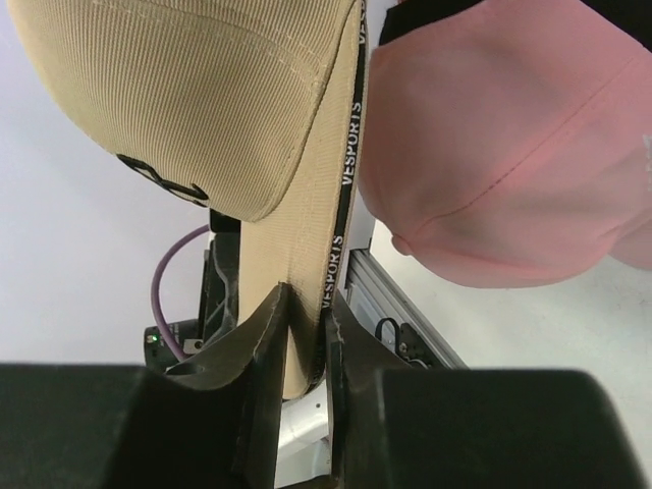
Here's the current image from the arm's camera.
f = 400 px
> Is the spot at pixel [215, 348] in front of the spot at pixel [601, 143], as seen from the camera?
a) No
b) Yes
b)
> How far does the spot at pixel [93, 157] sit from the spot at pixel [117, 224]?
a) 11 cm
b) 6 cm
a)
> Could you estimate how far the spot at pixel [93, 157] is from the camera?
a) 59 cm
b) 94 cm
a)
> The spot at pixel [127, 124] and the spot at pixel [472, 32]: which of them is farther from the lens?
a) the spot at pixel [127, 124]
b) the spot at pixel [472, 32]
b)
